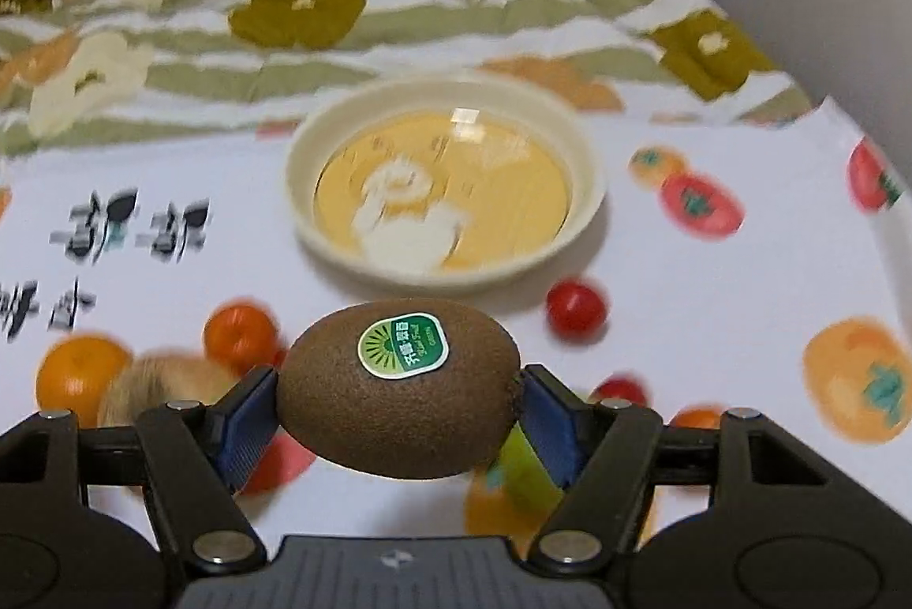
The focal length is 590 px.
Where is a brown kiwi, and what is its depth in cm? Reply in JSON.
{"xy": [398, 391], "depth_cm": 11.8}
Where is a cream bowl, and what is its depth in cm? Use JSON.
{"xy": [584, 162], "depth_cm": 35.2}
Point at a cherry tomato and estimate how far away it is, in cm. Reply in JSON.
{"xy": [577, 304], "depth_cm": 28.1}
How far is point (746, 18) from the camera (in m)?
1.10
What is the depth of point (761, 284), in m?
0.30
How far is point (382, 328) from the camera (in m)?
0.13
